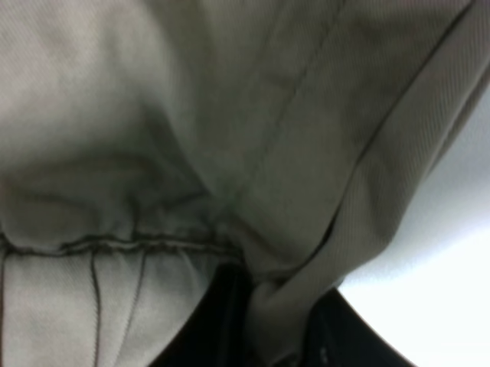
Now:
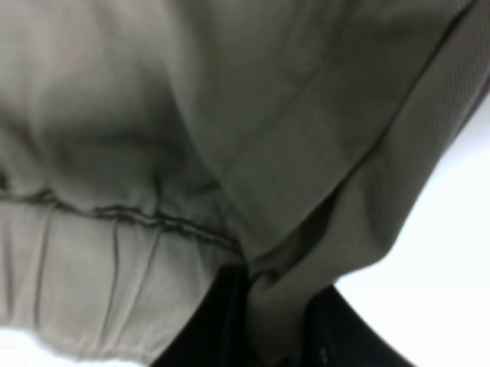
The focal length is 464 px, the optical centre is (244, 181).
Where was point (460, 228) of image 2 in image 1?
out of view
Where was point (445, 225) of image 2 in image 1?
out of view
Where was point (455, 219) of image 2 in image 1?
out of view
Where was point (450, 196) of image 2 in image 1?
out of view
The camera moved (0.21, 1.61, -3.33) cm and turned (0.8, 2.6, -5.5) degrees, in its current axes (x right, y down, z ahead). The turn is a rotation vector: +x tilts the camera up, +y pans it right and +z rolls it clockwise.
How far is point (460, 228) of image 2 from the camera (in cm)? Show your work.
Same point in image 1: out of view, so can't triangulate
Depth by eye ≈ 15.8 cm
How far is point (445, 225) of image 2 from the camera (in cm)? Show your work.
Same point in image 1: out of view, so can't triangulate
Depth by eye ≈ 15.7 cm
